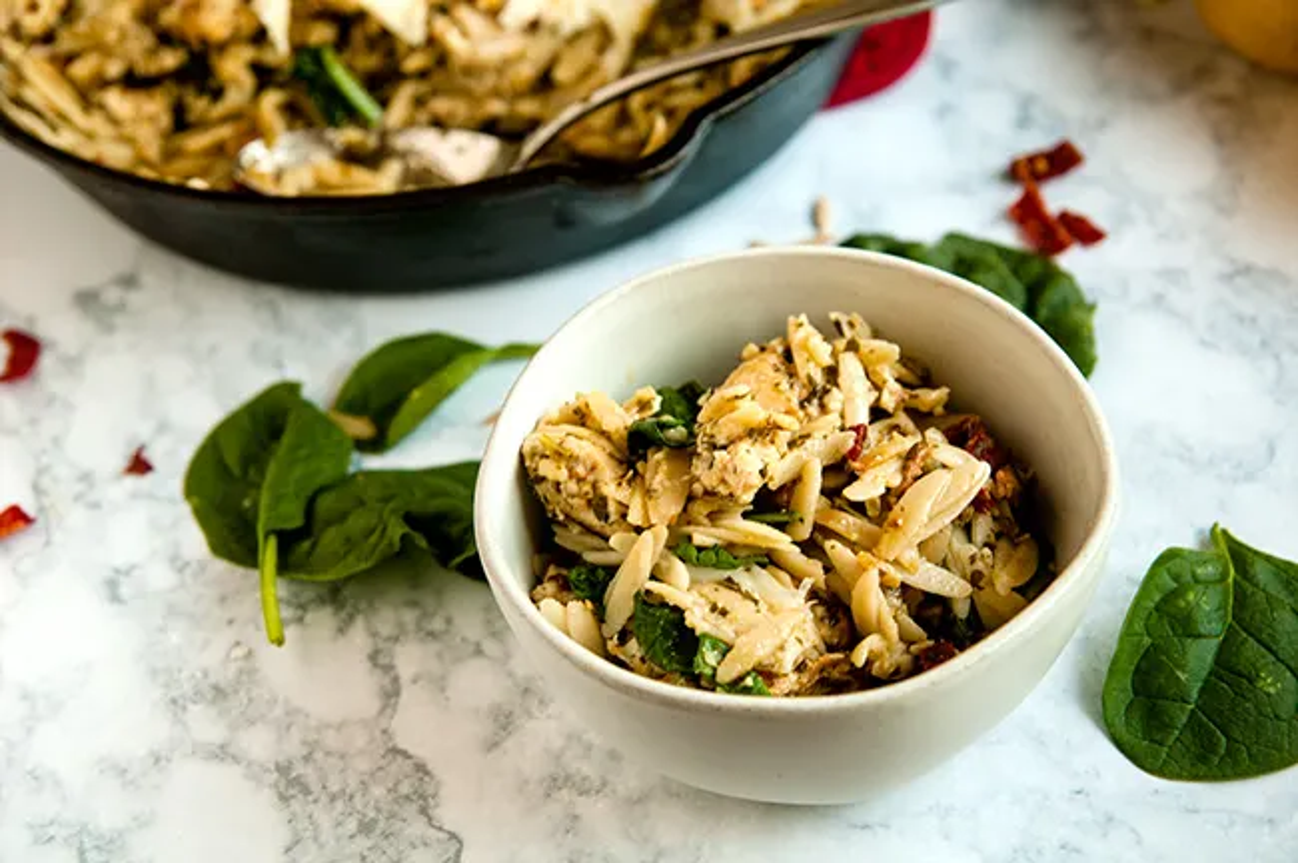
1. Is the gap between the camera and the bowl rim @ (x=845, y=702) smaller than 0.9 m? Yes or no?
yes
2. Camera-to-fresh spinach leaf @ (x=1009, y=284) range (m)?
0.581 m
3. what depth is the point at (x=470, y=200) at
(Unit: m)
0.574 m
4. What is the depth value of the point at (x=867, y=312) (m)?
0.504 m
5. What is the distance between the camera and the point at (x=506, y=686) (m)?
0.529 m
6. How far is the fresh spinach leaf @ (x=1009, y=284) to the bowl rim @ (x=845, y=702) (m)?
0.186 m
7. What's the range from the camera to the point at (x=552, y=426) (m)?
0.483 m
